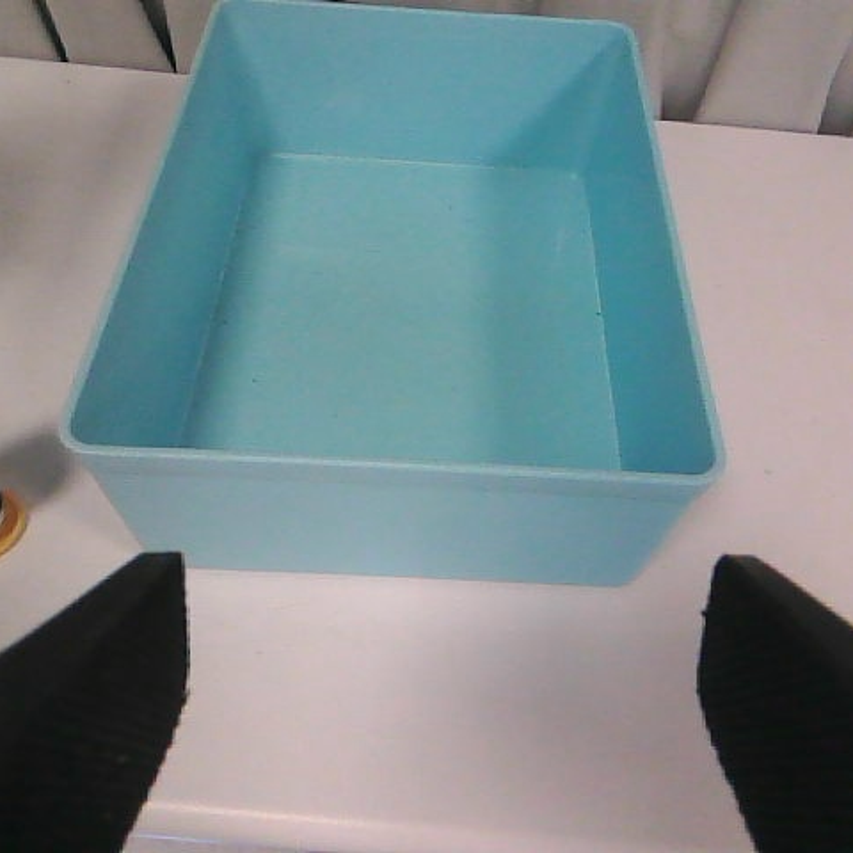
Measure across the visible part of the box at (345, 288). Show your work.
Real span: about 23.7 cm
Edges: (119, 276), (690, 307)
Span in the image = sqrt((690 - 119)^2 + (307 - 276)^2) = 572 px
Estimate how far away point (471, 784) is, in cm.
34.6
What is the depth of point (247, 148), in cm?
53.8
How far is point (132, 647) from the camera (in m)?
0.096
